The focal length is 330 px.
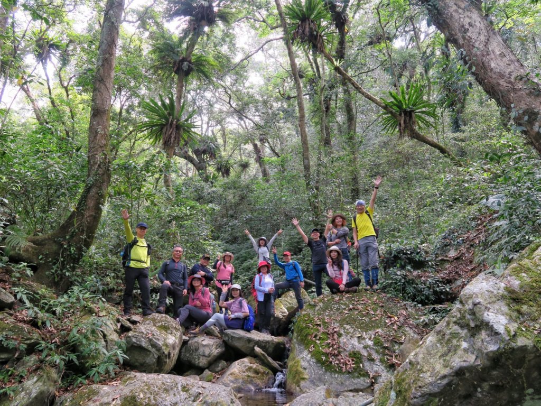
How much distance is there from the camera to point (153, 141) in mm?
9016

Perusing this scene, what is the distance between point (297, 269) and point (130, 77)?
8.74 metres

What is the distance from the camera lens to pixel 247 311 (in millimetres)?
6387

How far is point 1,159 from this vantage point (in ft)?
17.0

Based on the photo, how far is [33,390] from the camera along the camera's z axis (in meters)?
3.55

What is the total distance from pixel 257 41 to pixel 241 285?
21.6 metres

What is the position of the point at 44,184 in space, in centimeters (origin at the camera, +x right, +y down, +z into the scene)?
(-411, -34, 594)

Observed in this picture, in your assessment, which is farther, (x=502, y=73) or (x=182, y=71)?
(x=182, y=71)

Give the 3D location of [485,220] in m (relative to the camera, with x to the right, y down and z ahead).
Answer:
(4.36, 0.36, 6.61)

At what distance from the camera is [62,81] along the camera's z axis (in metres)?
15.3

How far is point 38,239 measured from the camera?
221 inches

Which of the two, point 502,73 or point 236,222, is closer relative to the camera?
point 502,73

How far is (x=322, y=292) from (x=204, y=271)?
8.90 ft

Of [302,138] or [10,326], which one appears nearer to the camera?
[10,326]

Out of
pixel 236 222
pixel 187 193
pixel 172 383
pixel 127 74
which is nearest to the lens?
pixel 172 383

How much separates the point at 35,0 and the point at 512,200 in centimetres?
895

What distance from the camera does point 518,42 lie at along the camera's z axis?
17.5 meters

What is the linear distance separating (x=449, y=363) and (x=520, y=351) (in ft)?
1.32

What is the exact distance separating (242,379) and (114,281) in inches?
132

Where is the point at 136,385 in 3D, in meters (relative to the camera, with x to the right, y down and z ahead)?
(-1.55, 2.12, 3.78)

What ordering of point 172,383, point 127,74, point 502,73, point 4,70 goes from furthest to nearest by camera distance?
point 127,74 → point 4,70 → point 502,73 → point 172,383

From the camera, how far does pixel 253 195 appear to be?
14289 millimetres

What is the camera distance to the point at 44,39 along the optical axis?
9.71m
